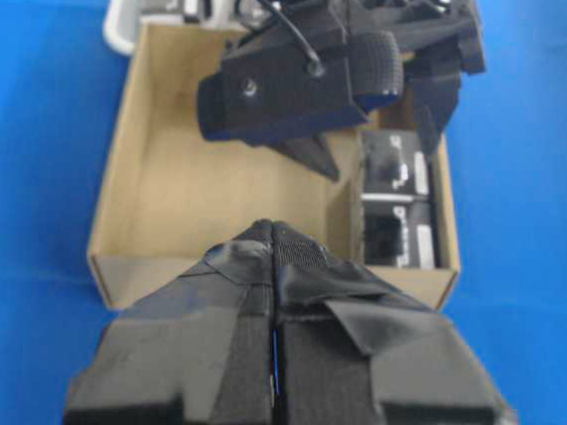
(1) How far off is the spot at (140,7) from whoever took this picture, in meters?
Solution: 0.521 m
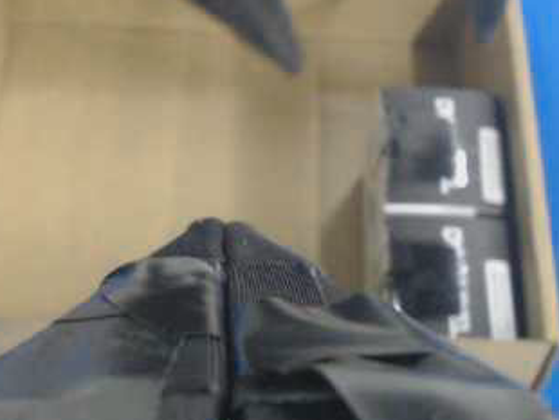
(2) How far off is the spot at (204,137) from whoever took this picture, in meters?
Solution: 0.506 m
